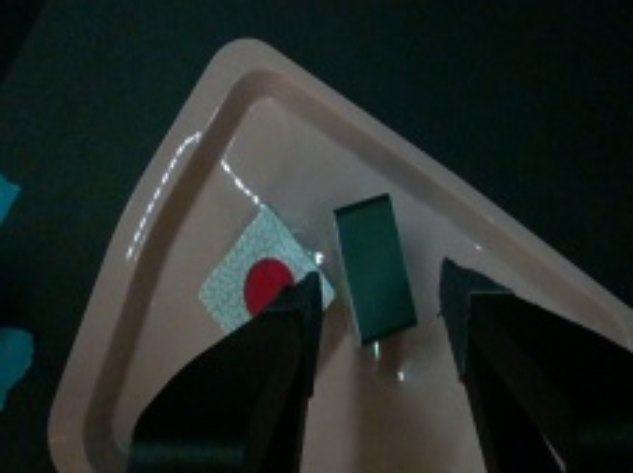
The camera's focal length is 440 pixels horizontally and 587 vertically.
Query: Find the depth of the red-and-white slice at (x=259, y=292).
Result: 16.0 cm.
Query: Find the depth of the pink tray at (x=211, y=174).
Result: 18.3 cm.
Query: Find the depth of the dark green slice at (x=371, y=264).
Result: 15.1 cm.
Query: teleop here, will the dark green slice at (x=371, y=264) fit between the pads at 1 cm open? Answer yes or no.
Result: No.
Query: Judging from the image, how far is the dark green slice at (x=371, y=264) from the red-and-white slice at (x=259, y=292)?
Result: 4.2 cm.
